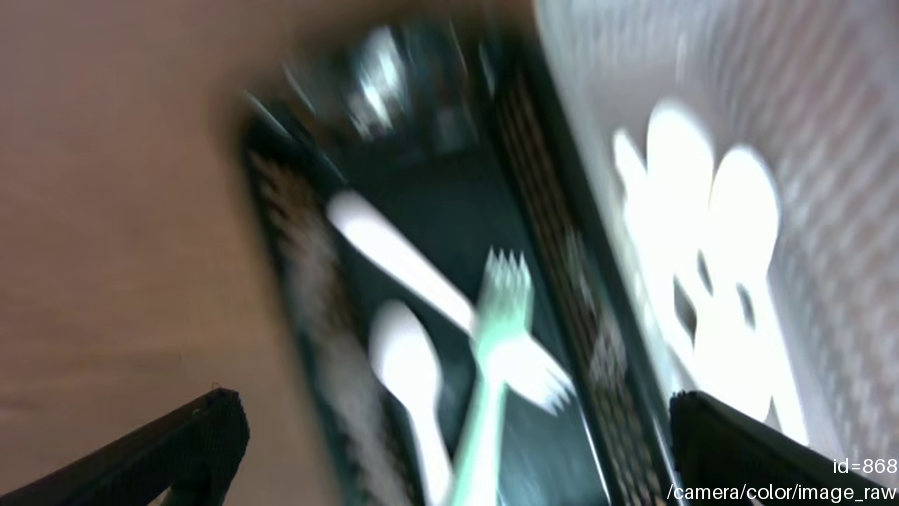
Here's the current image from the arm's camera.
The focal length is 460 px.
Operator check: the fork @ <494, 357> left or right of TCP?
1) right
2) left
1

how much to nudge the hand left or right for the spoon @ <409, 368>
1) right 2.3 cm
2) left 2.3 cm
2

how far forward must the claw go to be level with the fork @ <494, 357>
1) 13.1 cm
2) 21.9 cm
1

